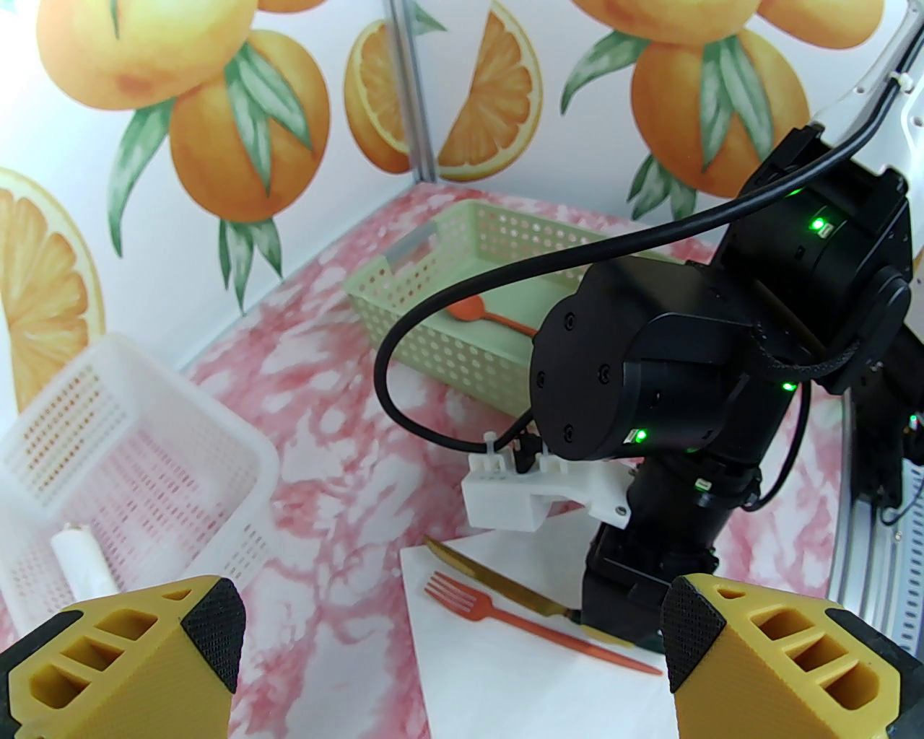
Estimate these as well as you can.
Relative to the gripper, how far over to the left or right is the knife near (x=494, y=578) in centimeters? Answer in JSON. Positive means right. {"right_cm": 4.4}
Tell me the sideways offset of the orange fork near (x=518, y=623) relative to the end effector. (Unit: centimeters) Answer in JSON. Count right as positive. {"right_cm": 5.7}
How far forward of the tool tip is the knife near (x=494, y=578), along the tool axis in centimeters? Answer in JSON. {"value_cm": 15.8}
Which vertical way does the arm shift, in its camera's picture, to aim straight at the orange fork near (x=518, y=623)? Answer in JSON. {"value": "down"}
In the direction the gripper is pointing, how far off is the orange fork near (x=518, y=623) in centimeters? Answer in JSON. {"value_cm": 12.4}
